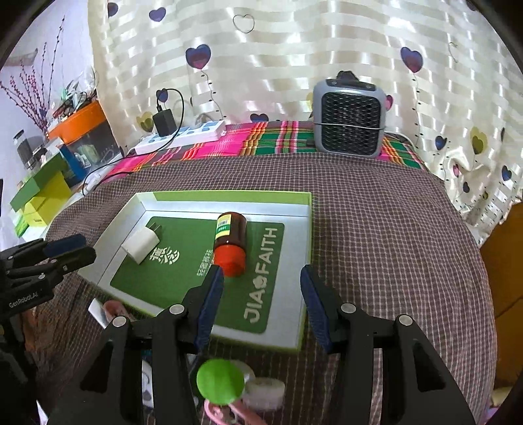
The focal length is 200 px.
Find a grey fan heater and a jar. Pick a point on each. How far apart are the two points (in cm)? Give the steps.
Grey fan heater: at (348, 123), depth ≈ 25.7 cm
Jar: at (229, 243), depth ≈ 16.8 cm
Gap across the image ≈ 22.9 cm
Depth gap = 25.7 − 16.8 = 8.9 cm
Total distance = √(gap across the image² + depth gap²) = √(22.9² + 8.9²) = 24.6 cm
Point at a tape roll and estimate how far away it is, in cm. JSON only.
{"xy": [265, 389], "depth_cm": 9.1}
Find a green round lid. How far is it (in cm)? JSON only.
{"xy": [220, 381], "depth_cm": 9.5}
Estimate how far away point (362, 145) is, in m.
0.27
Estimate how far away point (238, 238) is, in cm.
17.2
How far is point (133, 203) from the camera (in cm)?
24.5
